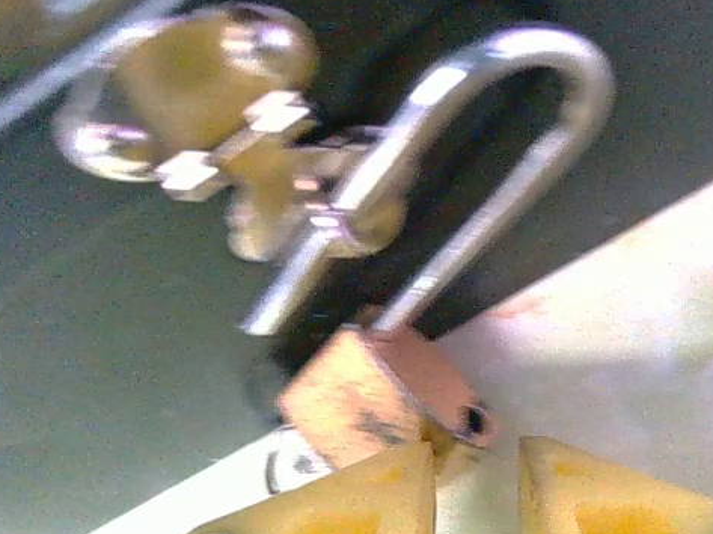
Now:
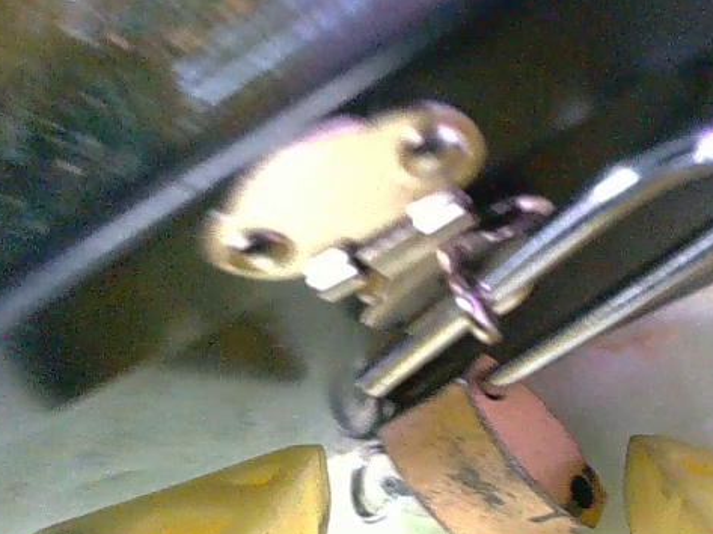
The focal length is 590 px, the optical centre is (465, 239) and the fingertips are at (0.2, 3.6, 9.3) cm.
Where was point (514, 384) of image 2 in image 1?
[401, 328]
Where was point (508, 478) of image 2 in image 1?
[406, 413]
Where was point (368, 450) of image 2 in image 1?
[281, 431]
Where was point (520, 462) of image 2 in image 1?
[415, 396]
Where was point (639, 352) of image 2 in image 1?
[531, 318]
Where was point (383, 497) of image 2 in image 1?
[296, 474]
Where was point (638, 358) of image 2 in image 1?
[529, 324]
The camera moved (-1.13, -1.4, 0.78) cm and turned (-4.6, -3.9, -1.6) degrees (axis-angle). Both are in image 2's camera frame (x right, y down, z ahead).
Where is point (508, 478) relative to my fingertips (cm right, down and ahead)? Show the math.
Same point in image 1: (406, 413)
Lens distortion: small
Corrected for the turn = (406, 413) rotated by (4.6, 3.9, 1.6) degrees = (443, 361)
Parallax in y = 361 - 478 = -117 px
Pixels from centre = 361 - 239 = 122 px
Depth = (focal length * move down - pixels from centre * move ahead) / parallax = (590 * (-1.4) - 122 * 0.78) / (-117) = (-826 - 95.16) / (-117) = -921.16 / (-117) = 7.9 cm
Right of the camera = (x - centre x) * depth / focal length = (508 - 465) * 7.9 / 590 = 0.6 cm
Down from the camera = (y - centre y) * depth / focal length = (478 - 239) * 7.9 / 590 = 3.2 cm
Offset = (right, down, depth) - fingertips = (0.6, 3.2, 7.9) - (0.2, 3.6, 9.3) = (0.4, -0.4, -1.4) cm
Between the fingers? yes
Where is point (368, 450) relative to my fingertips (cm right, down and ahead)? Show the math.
Same point in image 1: (281, 431)
Lens distortion: small
Corrected for the turn = (281, 431) rotated by (4.6, 3.9, 1.6) degrees = (323, 372)
Parallax in y = 372 - 450 = -78 px
Pixels from centre = 372 - 239 = 133 px
Depth = (focal length * move down - pixels from centre * move ahead) / parallax = (590 * (-1.4) - 133 * 0.78) / (-78) = (-826 - 103.74) / (-78) = -929.74 / (-78) = 11.9 cm
Right of the camera = (x - centre x) * depth / focal length = (368 - 465) * 11.9 / 590 = -2.0 cm
Down from the camera = (y - centre y) * depth / focal length = (450 - 239) * 11.9 / 590 = 4.3 cm
Offset = (right, down, depth) - fingertips = (-2.0, 4.3, 11.9) - (0.2, 3.6, 9.3) = (-2.2, 0.7, 2.6) cm
Between the fingers? no
